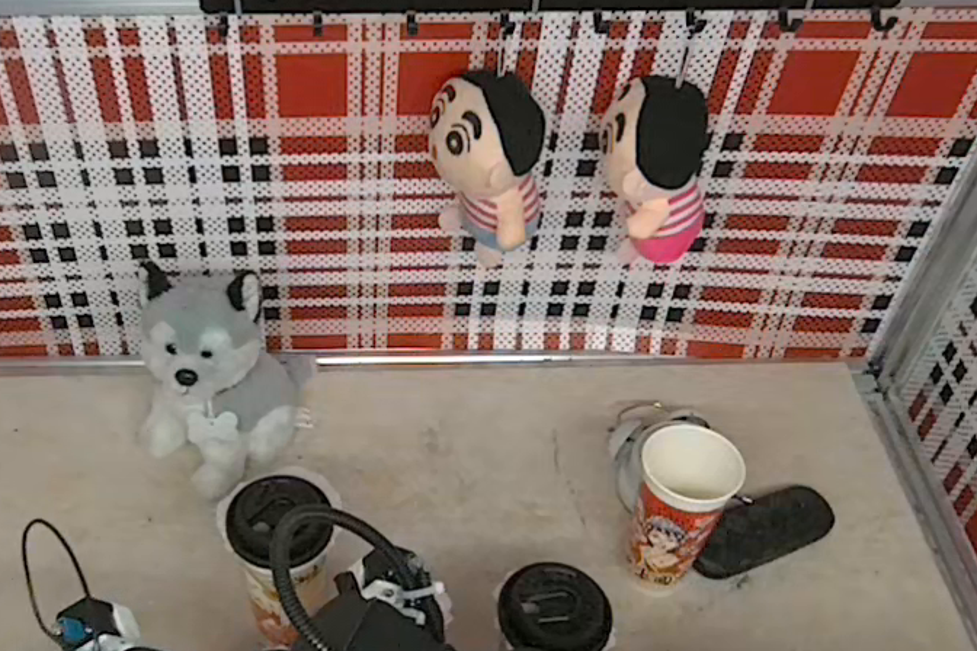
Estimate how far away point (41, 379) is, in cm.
126.1
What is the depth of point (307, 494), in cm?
89.5
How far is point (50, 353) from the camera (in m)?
1.286
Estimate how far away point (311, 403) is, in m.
1.199
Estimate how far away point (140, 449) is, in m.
1.147
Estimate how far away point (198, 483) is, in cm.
110.5
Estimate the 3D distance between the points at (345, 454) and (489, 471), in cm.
15.6
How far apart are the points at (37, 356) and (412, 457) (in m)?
0.480
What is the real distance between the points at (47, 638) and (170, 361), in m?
0.398
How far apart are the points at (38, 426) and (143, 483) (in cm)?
15.3
